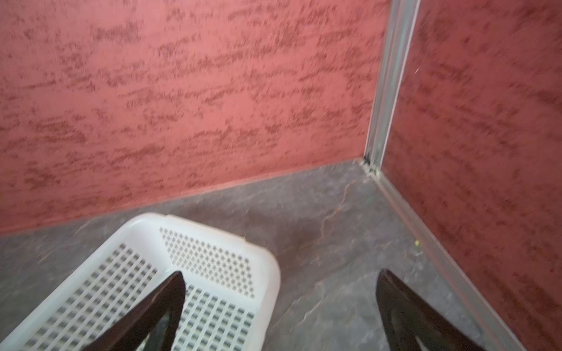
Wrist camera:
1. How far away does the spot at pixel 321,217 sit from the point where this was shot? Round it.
15 in
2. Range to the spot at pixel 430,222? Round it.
15 in
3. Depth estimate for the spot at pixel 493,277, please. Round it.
11 in
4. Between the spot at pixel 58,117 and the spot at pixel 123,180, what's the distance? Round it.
6 in
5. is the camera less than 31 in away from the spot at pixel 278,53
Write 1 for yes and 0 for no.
1
